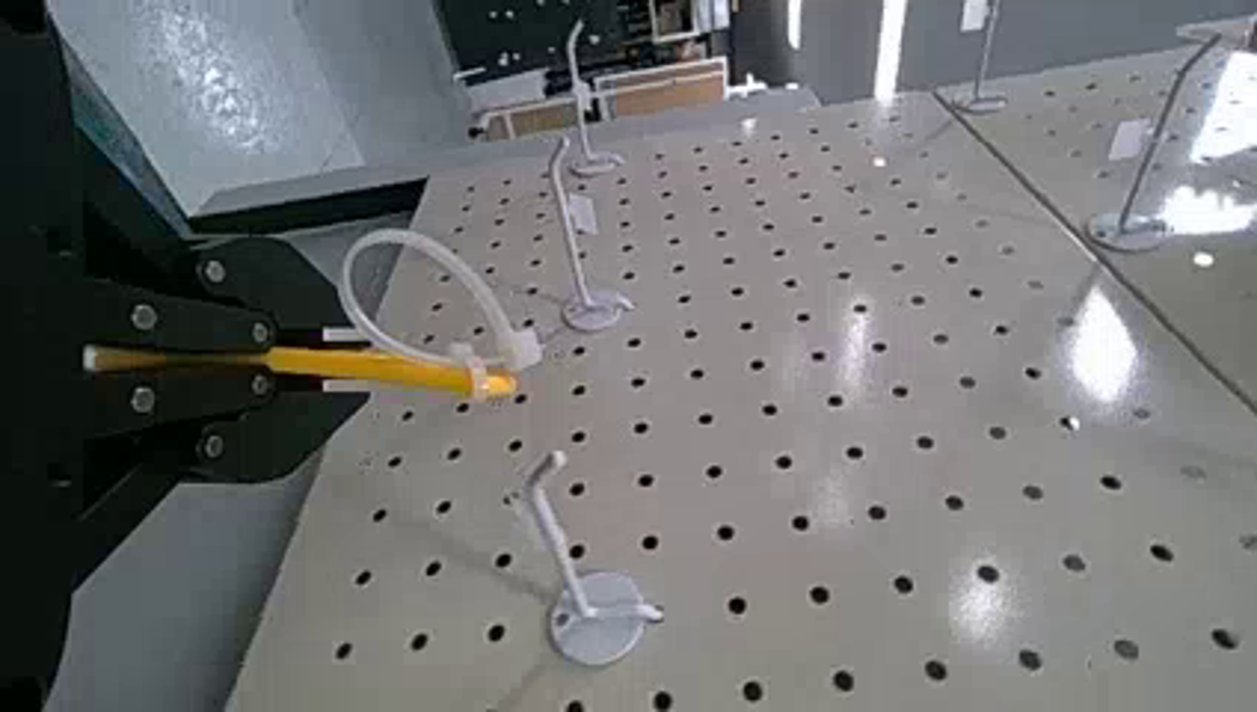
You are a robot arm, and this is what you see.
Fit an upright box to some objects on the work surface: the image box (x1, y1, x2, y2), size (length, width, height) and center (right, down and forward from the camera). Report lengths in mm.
1. white metal hook stand: [513, 451, 664, 668], [40, 34, 25], [-15, 83, 222] mm

